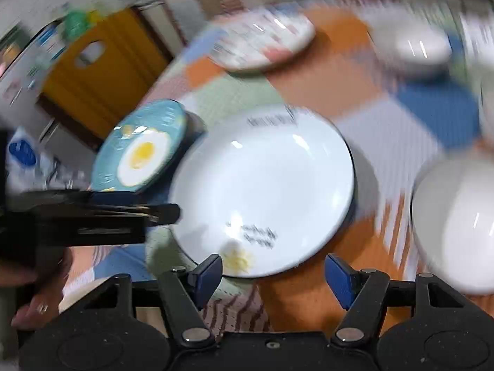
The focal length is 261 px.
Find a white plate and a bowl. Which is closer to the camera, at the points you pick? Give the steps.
White plate: at (262, 189), depth ≈ 28.3 cm
Bowl: at (472, 224), depth ≈ 19.2 cm
Compare the depths: 19.2 < 28.3
Closer: bowl
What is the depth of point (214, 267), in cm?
11.7
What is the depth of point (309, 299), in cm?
22.3
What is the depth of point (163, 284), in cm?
8.2
